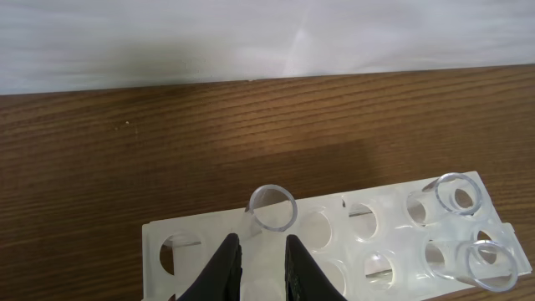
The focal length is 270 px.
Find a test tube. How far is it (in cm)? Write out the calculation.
Location: (450, 196)
Edge pixels: (407, 205), (480, 189)
Apparent span = sqrt((480 - 407)^2 + (205 - 189)^2) = 75 px
True span ≈ 4.1 cm
Depth = focal length * true span / apparent span = 270 * 4.1 / 75 = 14.8 cm
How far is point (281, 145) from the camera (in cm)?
24.0
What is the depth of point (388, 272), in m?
0.128
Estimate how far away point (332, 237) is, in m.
0.127
